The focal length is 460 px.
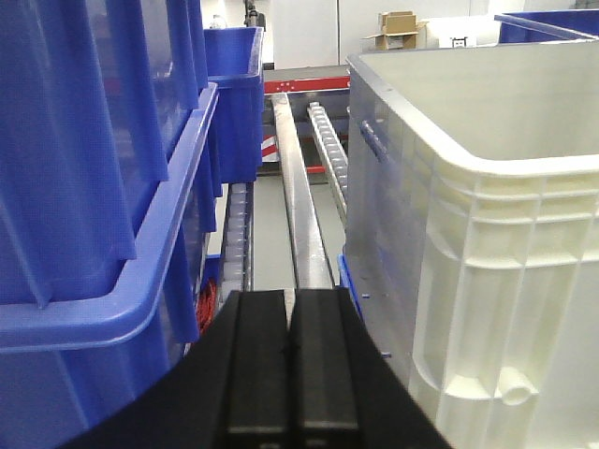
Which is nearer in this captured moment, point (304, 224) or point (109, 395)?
point (109, 395)

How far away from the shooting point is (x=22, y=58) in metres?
0.170

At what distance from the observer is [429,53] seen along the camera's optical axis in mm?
440

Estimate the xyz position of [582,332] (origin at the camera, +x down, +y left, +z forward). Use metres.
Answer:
(0.070, -0.159, 0.251)

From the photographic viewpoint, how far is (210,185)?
21.41 inches

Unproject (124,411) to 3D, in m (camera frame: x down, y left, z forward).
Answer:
(0.032, 0.025, 0.071)

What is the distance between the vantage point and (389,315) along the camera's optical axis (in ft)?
1.228

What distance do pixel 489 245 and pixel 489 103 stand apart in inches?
11.31

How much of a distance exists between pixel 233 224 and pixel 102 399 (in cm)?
40.0

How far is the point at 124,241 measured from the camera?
230mm

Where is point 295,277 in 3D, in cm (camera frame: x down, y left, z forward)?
(8.0, -0.7, 49.7)

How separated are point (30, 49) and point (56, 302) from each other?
108 millimetres

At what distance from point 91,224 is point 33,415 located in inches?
4.38

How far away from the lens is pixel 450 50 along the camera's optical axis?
0.443 m

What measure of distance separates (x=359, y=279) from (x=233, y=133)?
0.305 metres

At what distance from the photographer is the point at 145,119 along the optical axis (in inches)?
11.71

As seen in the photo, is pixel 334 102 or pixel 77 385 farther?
pixel 334 102

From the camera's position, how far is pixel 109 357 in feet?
0.761

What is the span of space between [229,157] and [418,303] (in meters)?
0.458

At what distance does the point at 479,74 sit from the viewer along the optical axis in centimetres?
45.1

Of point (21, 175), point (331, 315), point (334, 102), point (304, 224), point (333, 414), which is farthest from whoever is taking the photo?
point (334, 102)

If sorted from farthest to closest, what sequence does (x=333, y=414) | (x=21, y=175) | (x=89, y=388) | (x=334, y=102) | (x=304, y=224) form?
(x=334, y=102)
(x=304, y=224)
(x=89, y=388)
(x=21, y=175)
(x=333, y=414)
